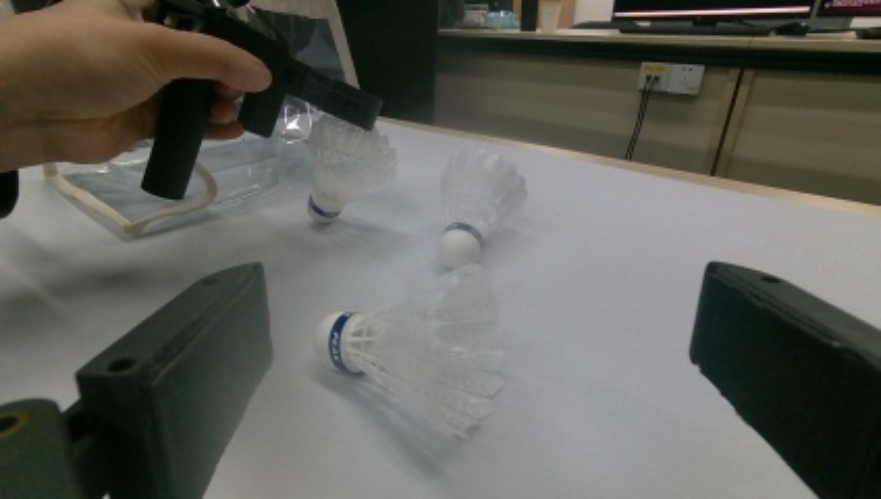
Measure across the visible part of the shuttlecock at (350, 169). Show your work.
Actual size ≈ 5.7 cm
Endpoints: (312, 169), (395, 169)
Size in the image = 395 - 312 = 83 px
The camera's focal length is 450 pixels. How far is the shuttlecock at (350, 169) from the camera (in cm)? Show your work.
Depth = focal length * actual size / size in the image = 450 * 5.7 / 83 = 30.9 cm
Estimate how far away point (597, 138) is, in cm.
152.2
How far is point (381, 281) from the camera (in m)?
0.271
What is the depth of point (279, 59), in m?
0.249
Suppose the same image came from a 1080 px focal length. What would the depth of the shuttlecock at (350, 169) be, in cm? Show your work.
Depth = focal length * actual size / size in the image = 1080 * 5.7 / 83 = 74.2 cm
